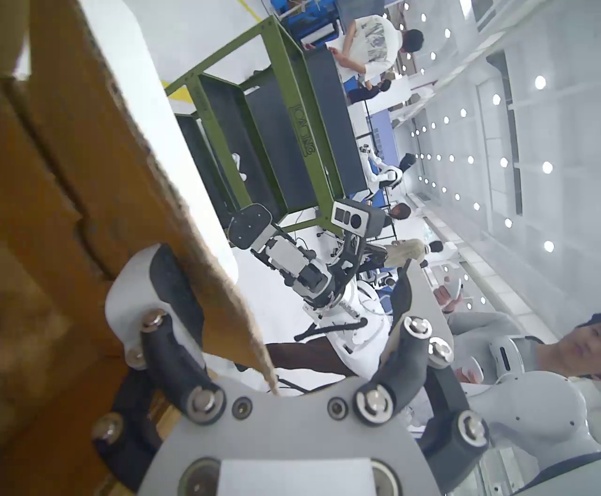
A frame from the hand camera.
distance camera to pixel <527, 100> - 339 cm.
depth of pixel <110, 25> - 33 cm.
pixel <402, 119> minus pixel <524, 197> depth - 165 cm.
pixel <331, 53> observed depth - 108 cm.
distance from pixel <110, 25> to pixel <527, 100> - 572 cm.
